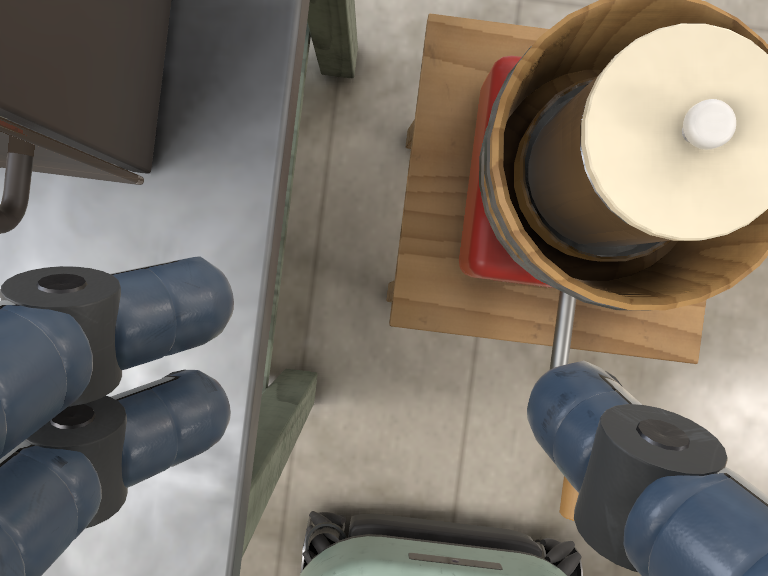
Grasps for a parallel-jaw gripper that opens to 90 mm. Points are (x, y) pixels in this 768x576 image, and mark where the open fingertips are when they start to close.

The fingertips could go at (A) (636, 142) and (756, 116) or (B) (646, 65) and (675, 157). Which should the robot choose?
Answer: A

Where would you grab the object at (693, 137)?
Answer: [[680, 92], [713, 168]]

